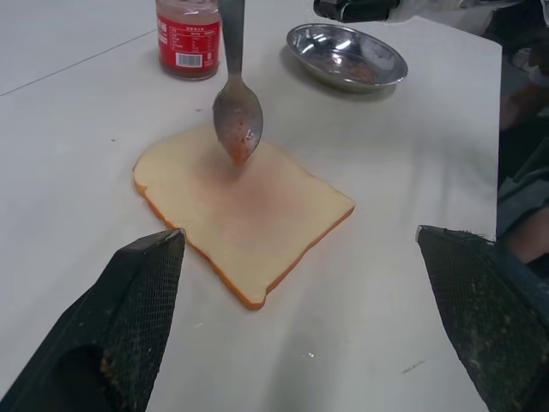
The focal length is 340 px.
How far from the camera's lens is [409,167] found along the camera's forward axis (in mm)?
300

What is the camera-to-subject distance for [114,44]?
1.121 feet

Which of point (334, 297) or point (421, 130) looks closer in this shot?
point (334, 297)

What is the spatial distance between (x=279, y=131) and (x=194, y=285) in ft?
0.530

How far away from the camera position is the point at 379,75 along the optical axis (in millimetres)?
388

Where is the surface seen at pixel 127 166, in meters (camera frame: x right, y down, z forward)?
(-0.104, -0.030, 0.239)

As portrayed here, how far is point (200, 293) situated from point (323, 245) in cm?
8.6

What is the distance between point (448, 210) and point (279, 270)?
15.7 cm

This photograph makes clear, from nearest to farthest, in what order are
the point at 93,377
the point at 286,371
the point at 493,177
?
1. the point at 93,377
2. the point at 286,371
3. the point at 493,177

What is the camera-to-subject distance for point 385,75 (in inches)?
15.08

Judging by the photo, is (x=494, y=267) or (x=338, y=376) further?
(x=338, y=376)

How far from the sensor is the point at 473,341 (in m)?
0.074

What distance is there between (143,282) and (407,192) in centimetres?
24.9

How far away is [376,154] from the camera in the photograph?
0.303 m

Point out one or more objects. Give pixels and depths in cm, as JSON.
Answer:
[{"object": "jam jar", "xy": [190, 36], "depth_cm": 29.5}, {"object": "spoon", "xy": [237, 119], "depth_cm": 20.6}]

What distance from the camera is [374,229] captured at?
24.4 centimetres

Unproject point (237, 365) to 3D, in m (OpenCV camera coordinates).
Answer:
(-0.018, 0.078, 0.169)

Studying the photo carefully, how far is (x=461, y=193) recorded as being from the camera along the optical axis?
0.289m
